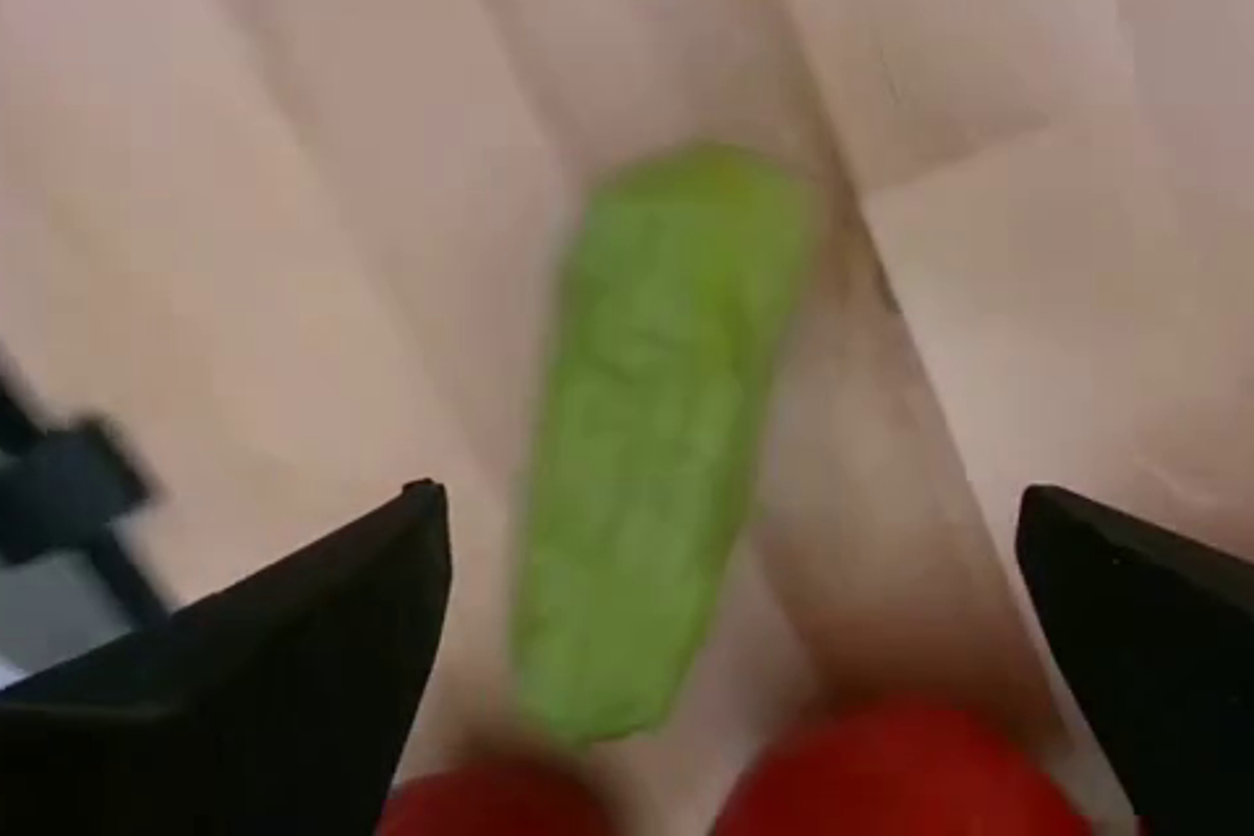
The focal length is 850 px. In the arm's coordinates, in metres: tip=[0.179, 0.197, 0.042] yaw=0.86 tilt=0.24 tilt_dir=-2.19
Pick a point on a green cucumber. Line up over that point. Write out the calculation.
Green cucumber: at (643, 434)
Spot straight below the gripper: (774, 420)
Gap right in the picture ≈ -0.018 m
Gap up in the picture ≈ 0.000 m
Picture right, in the arm's axes = (cos(yaw), sin(yaw)) = (cos(0.86), sin(0.86)) = (0.652, 0.758)
Picture up, in the arm's axes = (-sin(yaw), cos(yaw)) = (-0.758, 0.652)
Move = gap right × picture right + gap up × picture up = -0.018 × (0.652, 0.758) + 0.000 × (-0.758, 0.652) = (-0.012, -0.014) m
New position = tip + move = (0.179, 0.197) + (-0.012, -0.014) = (0.167, 0.183) m
Length of the move = √((-0.012)² + (-0.014)²) = 0.018 m
Already lined up (within 0.02 m)? 0.018 < 0.02, so yes
